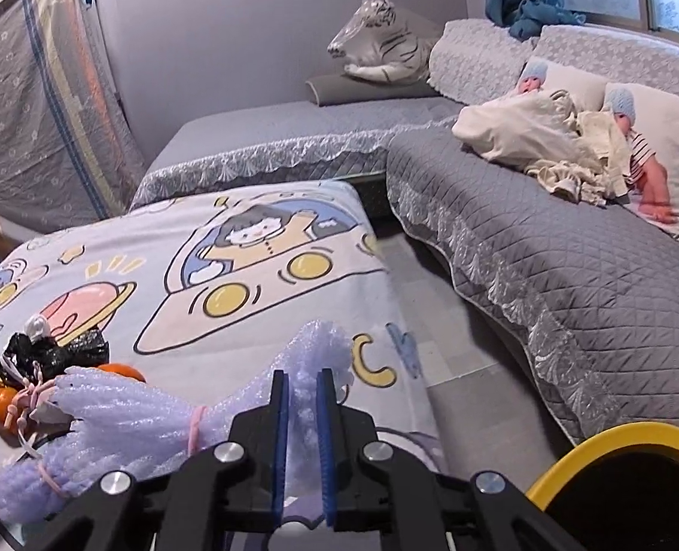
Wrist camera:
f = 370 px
the camera and the plush tiger seen at [380, 42] more than 1000 millimeters apart? Reply YES or NO. YES
Check whether the distance from the camera to the grey quilted sofa seen at [572, 268] is below 1000 millimeters. Reply YES or NO. YES
Would the spot at pixel [240, 167] be more than 2000 millimeters from the camera in this shot? Reply YES or NO. NO
